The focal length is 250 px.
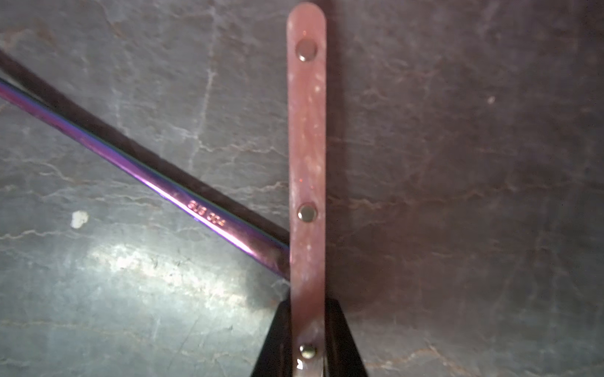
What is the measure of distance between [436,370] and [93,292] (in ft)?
0.461

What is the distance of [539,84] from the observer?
0.079m

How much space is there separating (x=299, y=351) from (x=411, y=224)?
0.058m

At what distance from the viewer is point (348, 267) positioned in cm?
9.6

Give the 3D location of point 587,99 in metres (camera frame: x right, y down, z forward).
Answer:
(0.097, -0.028, 0.080)

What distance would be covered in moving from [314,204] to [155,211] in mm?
59

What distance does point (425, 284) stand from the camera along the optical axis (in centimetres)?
9.7

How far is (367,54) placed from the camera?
0.079m

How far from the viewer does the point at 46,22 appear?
0.257 feet

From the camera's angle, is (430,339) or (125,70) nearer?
(125,70)

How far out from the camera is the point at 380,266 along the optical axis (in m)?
0.096

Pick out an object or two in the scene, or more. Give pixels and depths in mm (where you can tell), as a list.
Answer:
- purple spoon [207,216]: 89 mm
- pink-handled spoon [307,150]

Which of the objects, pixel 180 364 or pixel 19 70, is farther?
pixel 180 364

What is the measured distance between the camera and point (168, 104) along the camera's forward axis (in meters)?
0.083

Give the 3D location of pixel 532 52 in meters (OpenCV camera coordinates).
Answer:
(0.075, -0.041, 0.077)

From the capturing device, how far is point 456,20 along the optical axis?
76 mm

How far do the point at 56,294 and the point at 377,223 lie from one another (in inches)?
4.95
